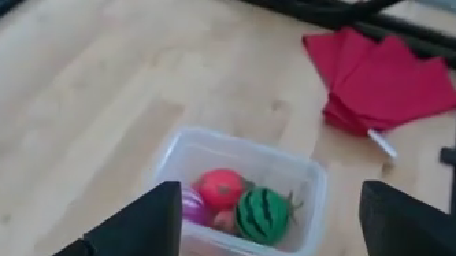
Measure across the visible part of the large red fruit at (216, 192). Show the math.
Physical size: about 4.9 cm
Edge pixels: (205, 203), (236, 173)
Size in pixels = sqrt((236 - 205)^2 + (203 - 173)^2) = 43 px
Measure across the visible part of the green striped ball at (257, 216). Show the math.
Physical size: about 5.5 cm
Edge pixels: (236, 216), (289, 216)
Size in pixels = 289 - 236 = 53 px
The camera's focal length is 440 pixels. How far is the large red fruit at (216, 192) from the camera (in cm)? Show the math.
Depth = focal length * physical size / size in pixels = 440 * 4.9 / 43 = 50.1 cm
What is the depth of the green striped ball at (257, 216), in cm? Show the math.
Depth = focal length * physical size / size in pixels = 440 * 5.5 / 53 = 45.7 cm
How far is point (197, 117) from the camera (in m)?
0.613
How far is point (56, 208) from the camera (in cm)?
50.1
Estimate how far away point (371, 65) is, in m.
0.695
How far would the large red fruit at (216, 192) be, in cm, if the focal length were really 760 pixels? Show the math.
Depth = focal length * physical size / size in pixels = 760 * 4.9 / 43 = 86.6 cm
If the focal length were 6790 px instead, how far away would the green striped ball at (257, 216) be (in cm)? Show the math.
Depth = focal length * physical size / size in pixels = 6790 * 5.5 / 53 = 704.6 cm
